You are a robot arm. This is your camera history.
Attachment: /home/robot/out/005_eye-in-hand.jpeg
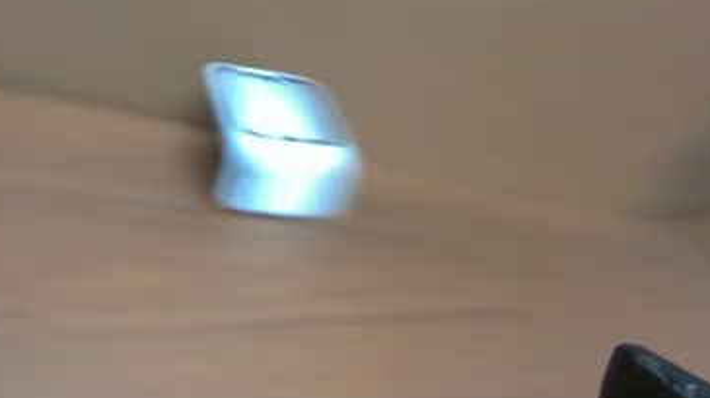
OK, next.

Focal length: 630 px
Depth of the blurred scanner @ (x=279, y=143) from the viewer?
0.511 metres.

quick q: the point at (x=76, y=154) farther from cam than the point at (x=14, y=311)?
Yes.

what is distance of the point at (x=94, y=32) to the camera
0.548 metres.

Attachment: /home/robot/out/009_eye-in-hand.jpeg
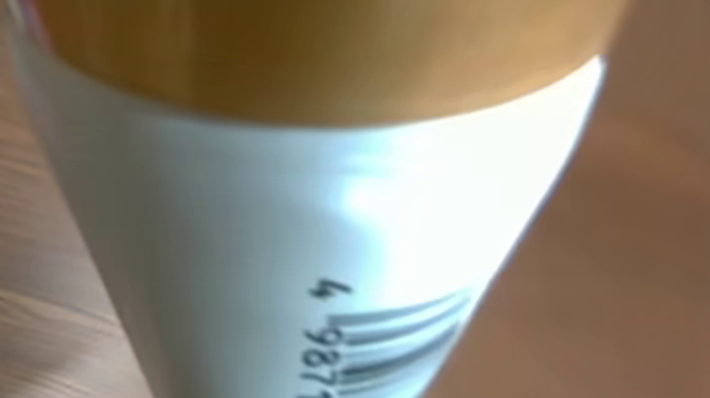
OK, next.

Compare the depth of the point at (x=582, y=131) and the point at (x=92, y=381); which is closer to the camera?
The point at (x=92, y=381).

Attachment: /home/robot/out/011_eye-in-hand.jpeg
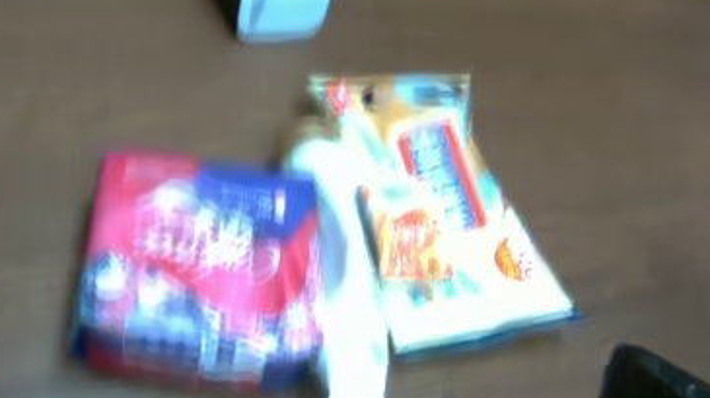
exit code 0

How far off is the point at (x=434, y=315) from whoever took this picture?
0.423 metres.

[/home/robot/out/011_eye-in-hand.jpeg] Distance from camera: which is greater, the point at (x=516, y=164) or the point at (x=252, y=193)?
The point at (x=516, y=164).

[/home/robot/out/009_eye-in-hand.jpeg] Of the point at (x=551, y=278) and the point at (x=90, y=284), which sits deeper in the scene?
The point at (x=551, y=278).

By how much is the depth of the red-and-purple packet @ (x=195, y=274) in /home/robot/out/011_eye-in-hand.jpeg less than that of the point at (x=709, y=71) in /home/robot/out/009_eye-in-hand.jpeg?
0.402 metres.

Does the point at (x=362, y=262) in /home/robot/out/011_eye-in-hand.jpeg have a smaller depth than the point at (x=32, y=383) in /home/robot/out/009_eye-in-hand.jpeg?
Yes.

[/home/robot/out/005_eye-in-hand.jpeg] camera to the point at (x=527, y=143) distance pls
0.856 metres.

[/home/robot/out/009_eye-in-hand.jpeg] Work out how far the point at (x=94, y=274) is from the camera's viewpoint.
0.474 metres.

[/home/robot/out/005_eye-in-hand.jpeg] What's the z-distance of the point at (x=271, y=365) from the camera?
0.383 metres.

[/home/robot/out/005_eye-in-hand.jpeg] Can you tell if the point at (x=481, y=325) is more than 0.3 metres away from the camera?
Yes.

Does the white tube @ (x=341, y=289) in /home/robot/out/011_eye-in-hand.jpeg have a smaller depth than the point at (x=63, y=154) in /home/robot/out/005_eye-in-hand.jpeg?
Yes.

